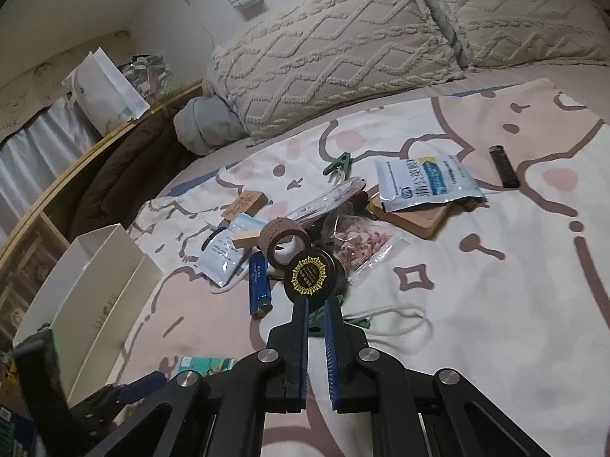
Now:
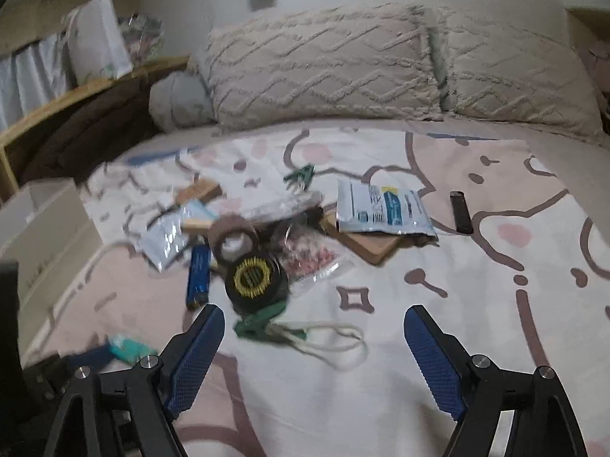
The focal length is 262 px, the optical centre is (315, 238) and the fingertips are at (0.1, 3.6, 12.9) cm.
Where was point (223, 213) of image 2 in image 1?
[271, 219]
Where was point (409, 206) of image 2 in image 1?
[450, 171]
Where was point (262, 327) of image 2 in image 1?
[325, 323]
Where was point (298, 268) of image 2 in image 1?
[352, 258]
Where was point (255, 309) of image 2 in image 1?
[317, 305]
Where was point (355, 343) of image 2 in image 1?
[418, 322]
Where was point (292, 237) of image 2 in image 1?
[342, 228]
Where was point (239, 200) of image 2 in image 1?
[284, 203]
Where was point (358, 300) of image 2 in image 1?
[417, 278]
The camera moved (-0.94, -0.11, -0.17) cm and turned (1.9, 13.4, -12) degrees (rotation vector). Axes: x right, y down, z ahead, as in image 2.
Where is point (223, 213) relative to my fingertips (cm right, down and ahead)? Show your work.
Same point in image 1: (271, 219)
Lens distortion: too large to triangulate
Depth: about 30.1 cm
Right of the camera: about -11.2 cm
Down from the camera: about -3.0 cm
Offset = (right, down, depth) - fingertips = (-11.2, -3.0, 30.1) - (0.1, 3.6, 12.9) = (-11.3, -6.6, 17.2) cm
Between the fingers? no
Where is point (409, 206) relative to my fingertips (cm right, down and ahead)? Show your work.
Same point in image 1: (450, 171)
Lens distortion: too large to triangulate
Depth: about 24.0 cm
Right of the camera: about 9.1 cm
Down from the camera: about -3.1 cm
Offset = (right, down, depth) - fingertips = (9.1, -3.1, 24.0) - (0.1, 3.6, 12.9) = (9.0, -6.7, 11.1) cm
Between the fingers? no
